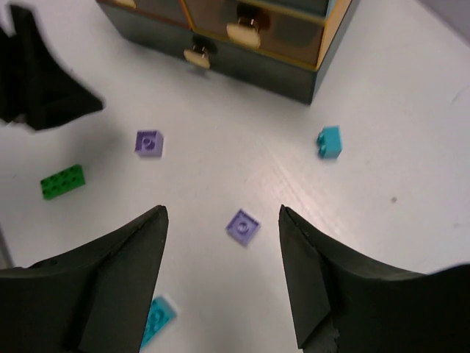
TCP approach offset of the drawer at <173, 16> (centimeters) = 29.2
sideways offset of the small green cube from fingertips (centimeters; use signs: + is right) = -23.8
the drawer at <173, 16> horizontal side vs hand = left
the cyan lego at <328, 141> side-to-side offset from the fingertips (centimeters; use signs: + is right) = 11.9
fingertips to the cyan lego at <328, 141> along approach axis (centimeters) = 17.9
